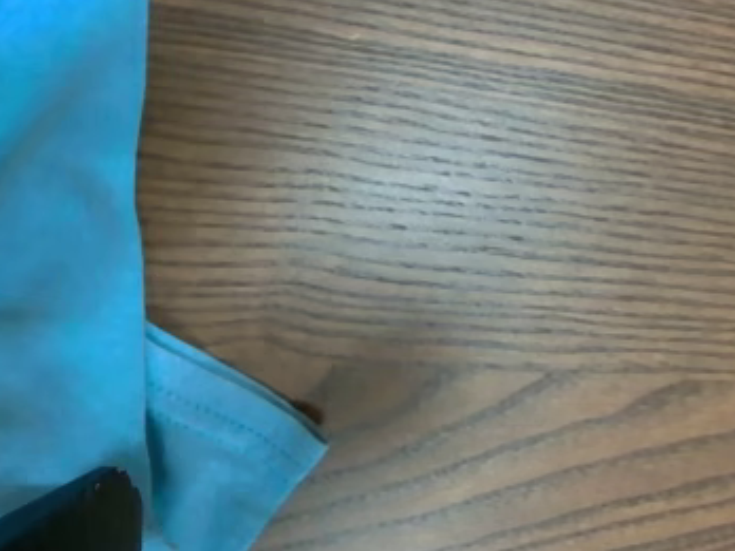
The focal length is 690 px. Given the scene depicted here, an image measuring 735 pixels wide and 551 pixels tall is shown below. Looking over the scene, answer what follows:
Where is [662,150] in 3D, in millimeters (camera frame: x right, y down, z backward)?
(92, -39, -203)

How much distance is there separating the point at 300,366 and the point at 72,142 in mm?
80

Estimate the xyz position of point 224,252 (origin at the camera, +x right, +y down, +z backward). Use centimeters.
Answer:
(-3.7, -0.6, -19.1)

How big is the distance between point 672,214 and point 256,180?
126 mm

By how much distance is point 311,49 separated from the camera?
18.8cm

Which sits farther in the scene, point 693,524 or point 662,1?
point 693,524

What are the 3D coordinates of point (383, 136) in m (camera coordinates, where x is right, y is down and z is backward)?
(0.005, -0.039, -0.192)

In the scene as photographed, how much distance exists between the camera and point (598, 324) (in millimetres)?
206

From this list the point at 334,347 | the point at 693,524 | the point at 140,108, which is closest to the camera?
the point at 140,108

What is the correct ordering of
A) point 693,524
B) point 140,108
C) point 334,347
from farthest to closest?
1. point 693,524
2. point 334,347
3. point 140,108

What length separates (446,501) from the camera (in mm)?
206

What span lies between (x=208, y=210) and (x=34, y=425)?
6.6 centimetres

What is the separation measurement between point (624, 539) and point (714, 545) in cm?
3.5

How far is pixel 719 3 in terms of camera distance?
20.0cm

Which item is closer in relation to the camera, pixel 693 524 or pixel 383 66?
pixel 383 66

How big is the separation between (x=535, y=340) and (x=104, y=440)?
11.9 cm

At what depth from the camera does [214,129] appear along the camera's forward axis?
187 mm

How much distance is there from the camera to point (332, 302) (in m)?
0.196

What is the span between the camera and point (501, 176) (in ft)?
0.648

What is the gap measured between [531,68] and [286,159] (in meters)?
0.075

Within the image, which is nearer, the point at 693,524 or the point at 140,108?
the point at 140,108

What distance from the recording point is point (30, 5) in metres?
0.171

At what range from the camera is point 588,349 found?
8.14 inches
